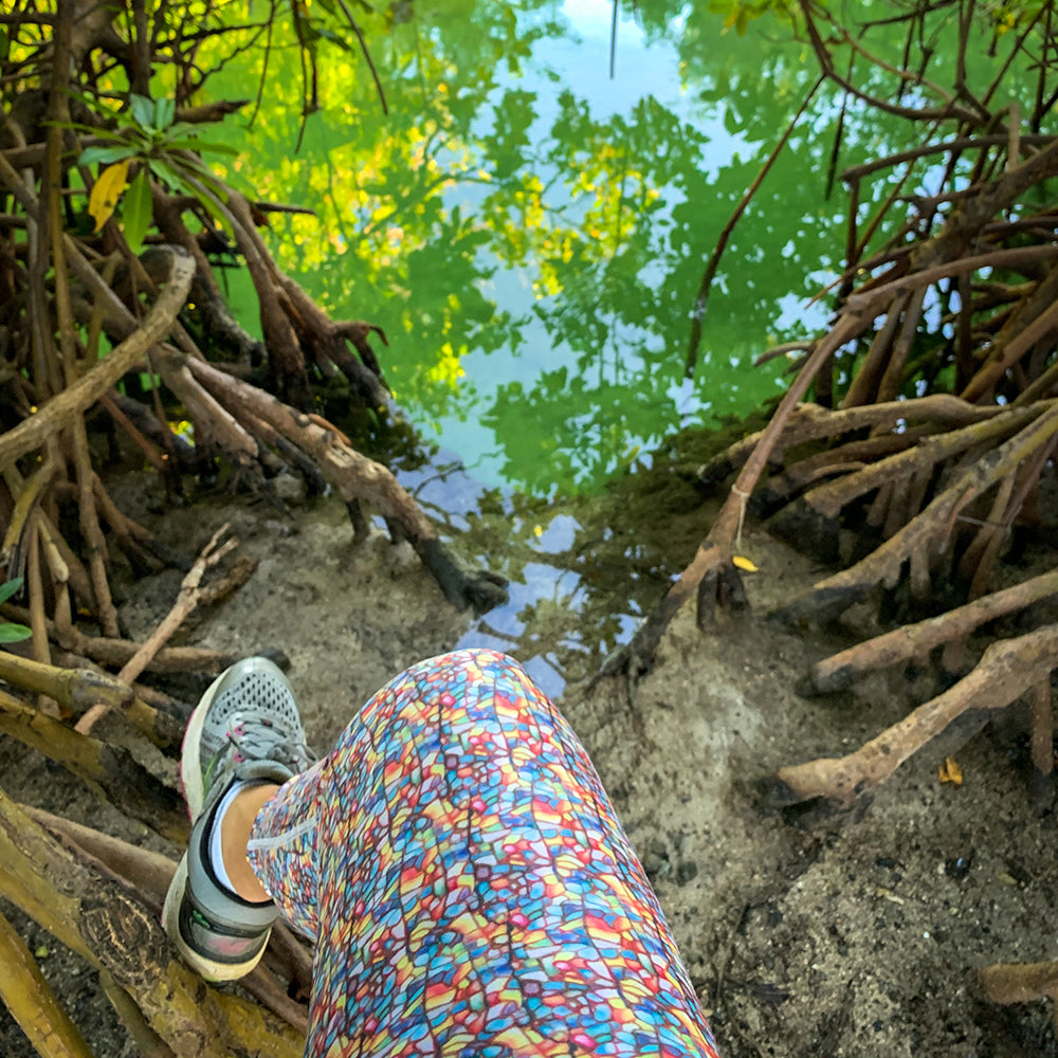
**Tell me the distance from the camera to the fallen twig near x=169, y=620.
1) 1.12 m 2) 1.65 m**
1)

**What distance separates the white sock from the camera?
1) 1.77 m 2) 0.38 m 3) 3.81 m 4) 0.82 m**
4)

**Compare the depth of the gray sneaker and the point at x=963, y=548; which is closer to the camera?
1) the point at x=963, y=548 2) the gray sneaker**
2)

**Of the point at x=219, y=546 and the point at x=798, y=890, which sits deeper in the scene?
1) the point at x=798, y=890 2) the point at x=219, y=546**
2)

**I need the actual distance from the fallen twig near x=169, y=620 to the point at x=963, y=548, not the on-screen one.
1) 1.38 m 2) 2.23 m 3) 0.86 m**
3)

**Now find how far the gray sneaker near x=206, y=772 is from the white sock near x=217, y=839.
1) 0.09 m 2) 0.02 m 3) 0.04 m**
1)

